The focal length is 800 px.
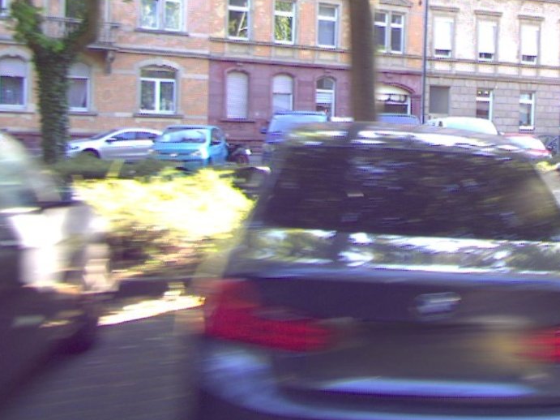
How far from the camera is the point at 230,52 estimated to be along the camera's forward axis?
121ft

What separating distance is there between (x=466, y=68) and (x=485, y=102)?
91.2 inches

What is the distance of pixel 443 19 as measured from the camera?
41330 millimetres

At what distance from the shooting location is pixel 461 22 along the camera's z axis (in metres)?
41.8

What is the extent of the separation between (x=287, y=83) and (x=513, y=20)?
45.5 feet

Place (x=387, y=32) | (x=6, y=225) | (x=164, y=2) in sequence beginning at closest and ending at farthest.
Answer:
(x=6, y=225) < (x=164, y=2) < (x=387, y=32)

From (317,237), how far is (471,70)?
4126 cm

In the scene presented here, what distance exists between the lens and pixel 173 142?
69.5 ft

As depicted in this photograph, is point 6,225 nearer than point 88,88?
Yes

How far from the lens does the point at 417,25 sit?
1606 inches

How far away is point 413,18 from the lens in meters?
40.6

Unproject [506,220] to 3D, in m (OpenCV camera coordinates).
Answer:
(0.91, 0.05, 3.10)

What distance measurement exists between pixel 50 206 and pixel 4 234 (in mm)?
621

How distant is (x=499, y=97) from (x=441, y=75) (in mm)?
3943

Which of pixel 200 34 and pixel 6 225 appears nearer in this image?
pixel 6 225

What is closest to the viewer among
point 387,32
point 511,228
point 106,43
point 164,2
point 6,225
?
point 511,228

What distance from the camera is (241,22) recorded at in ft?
143

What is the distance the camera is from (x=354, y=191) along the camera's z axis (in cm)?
314

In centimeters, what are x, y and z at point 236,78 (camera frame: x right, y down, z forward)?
(-196, -588, 3748)

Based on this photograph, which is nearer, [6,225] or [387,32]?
[6,225]

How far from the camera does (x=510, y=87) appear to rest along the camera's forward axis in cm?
4297

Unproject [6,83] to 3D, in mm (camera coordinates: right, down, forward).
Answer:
(-10890, -4955, 34063)

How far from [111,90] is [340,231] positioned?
110ft
